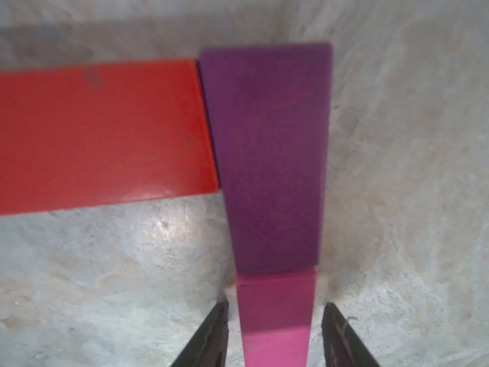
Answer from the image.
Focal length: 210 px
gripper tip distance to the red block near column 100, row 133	89 mm.
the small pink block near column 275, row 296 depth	74 mm.
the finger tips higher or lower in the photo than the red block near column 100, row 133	Lower.
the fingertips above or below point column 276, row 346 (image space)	Above.
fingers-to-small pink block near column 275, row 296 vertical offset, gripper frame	24 mm up.
